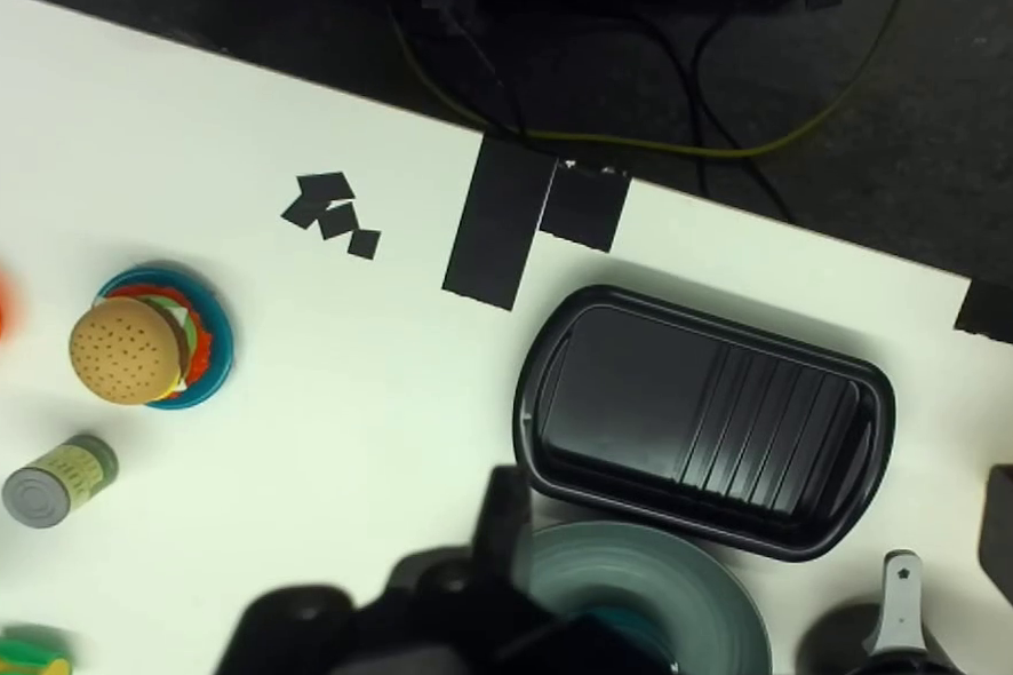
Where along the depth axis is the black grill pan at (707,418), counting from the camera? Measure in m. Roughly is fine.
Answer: 0.59 m.
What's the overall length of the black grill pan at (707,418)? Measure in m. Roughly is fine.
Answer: 0.26 m.
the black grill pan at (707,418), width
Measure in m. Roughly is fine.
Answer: 0.15 m.
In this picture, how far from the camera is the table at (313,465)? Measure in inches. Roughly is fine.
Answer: 24 in.
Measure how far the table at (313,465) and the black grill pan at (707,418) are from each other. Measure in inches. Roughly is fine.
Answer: 11 in.
